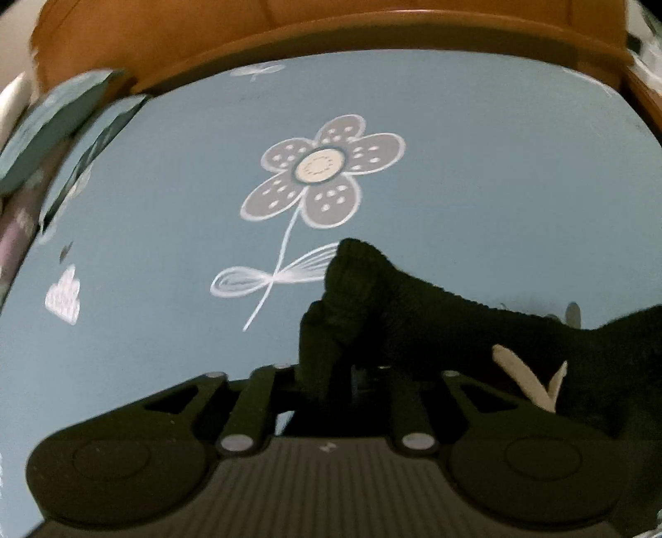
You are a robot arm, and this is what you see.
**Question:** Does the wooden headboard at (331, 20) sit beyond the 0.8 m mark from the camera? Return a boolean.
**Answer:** False

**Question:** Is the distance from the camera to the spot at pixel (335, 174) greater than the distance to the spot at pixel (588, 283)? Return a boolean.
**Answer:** True

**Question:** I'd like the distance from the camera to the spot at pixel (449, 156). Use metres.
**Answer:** 0.232 m.

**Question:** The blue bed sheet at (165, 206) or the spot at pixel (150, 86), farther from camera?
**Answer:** The spot at pixel (150, 86).

